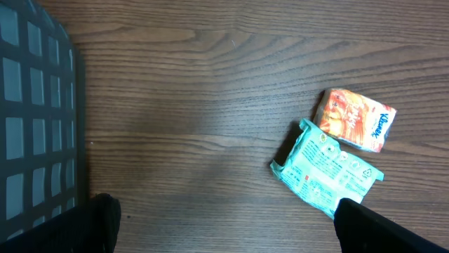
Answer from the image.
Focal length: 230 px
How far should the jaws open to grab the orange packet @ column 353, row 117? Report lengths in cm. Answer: around 5.4 cm
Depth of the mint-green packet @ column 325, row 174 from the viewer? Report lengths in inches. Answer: around 9.8 in
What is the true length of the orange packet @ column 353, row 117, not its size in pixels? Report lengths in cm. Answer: around 8.0 cm
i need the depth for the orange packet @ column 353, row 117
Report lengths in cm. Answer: around 24.9 cm
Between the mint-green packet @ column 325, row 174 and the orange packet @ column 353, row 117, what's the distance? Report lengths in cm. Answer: around 7.0 cm
